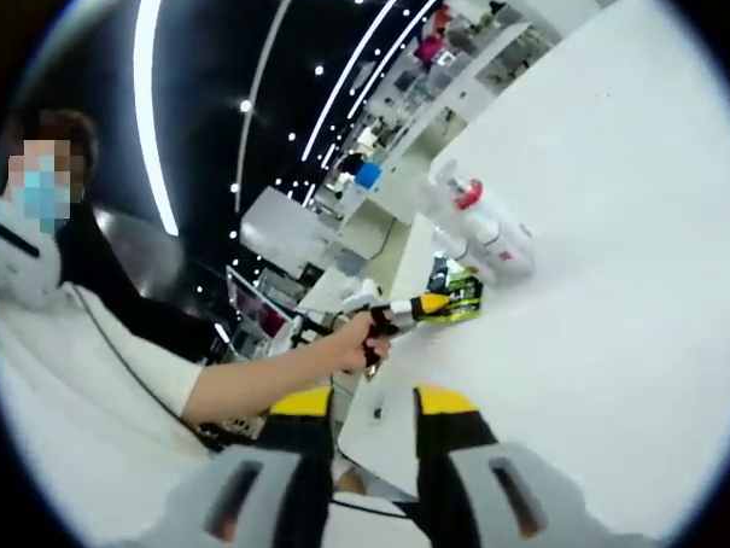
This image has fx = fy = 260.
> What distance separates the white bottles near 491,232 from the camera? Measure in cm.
It's about 26.0 cm away.
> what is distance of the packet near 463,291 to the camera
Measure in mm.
It's about 376 mm away.
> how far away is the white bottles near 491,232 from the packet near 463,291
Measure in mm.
The distance is about 139 mm.
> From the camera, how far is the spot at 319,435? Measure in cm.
7.3 cm.
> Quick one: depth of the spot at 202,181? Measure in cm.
281.6 cm or so.
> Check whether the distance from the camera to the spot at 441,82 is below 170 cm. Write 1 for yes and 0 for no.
0
